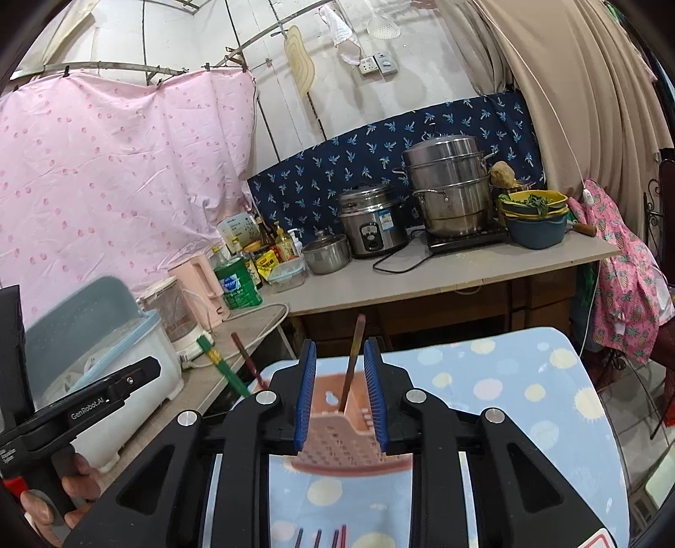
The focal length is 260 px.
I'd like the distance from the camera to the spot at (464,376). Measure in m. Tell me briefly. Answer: The depth of the spot at (464,376) is 0.384 meters.
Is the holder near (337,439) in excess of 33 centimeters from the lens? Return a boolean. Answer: false
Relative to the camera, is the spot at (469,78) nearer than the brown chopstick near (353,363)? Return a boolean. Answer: false
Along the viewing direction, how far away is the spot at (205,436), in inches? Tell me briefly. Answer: The range from the camera to the spot at (205,436) is 2.5 inches.
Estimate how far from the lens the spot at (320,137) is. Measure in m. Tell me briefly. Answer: The z-distance from the camera to the spot at (320,137) is 1.184 meters.
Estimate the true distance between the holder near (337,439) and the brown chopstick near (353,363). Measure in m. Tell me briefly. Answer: From the holder near (337,439) to the brown chopstick near (353,363) it is 0.092 meters.
